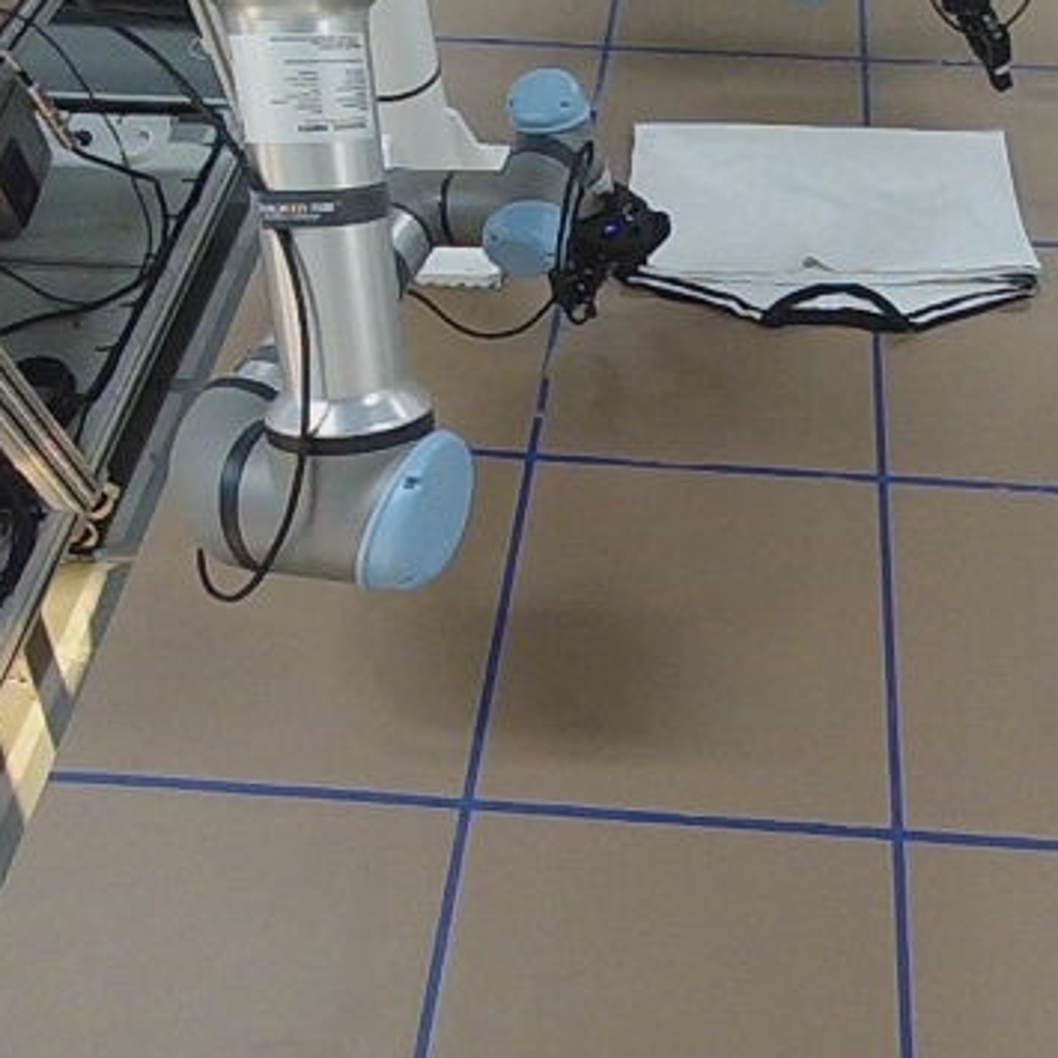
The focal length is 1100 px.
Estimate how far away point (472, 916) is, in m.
0.965
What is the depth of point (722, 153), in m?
1.557
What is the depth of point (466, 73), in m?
1.665
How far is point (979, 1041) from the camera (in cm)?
90.9
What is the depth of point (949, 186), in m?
1.504
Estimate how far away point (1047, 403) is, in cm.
130.4
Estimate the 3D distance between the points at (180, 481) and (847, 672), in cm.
64.0
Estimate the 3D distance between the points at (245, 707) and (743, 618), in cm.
50.1
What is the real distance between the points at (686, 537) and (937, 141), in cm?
75.7
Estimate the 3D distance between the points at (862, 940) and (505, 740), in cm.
37.4
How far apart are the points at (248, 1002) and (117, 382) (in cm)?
168.5
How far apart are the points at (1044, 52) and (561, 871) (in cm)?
142.5
